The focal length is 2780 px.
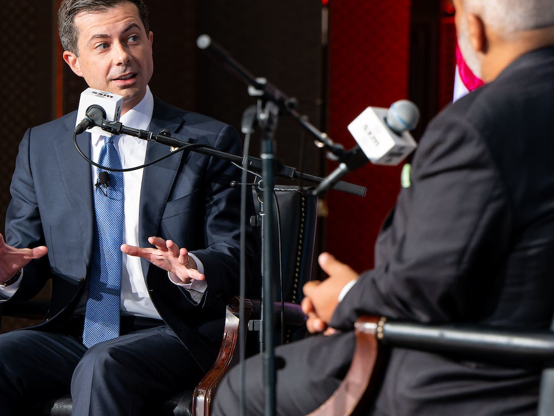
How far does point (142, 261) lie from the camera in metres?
6.32

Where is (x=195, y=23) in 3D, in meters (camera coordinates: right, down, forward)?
(-0.32, -0.73, 11.05)

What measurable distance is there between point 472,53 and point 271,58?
6.66 m

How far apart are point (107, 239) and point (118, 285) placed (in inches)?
4.7

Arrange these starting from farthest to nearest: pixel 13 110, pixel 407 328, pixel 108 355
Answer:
pixel 13 110
pixel 108 355
pixel 407 328

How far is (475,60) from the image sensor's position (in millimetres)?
4339

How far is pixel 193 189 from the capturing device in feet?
21.1

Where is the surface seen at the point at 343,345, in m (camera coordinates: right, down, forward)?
(0.10, 0.22, 4.37)

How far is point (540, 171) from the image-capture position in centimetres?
394

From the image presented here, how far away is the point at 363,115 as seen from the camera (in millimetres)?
4078

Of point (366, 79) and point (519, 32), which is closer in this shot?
point (519, 32)

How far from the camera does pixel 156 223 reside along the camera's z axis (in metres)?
6.41

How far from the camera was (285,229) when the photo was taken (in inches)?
261

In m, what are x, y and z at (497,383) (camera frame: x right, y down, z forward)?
(0.31, 0.25, 3.94)

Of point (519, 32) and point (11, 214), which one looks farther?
point (11, 214)

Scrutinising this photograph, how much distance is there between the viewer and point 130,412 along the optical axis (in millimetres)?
5739

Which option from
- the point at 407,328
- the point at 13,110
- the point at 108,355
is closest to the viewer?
the point at 407,328

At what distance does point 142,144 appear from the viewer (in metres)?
6.60

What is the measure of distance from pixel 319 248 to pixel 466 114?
300 inches

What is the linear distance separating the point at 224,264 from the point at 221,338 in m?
0.28

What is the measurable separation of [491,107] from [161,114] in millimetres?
2809

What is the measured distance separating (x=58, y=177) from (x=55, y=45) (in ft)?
13.6

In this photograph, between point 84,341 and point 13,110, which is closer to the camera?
point 84,341
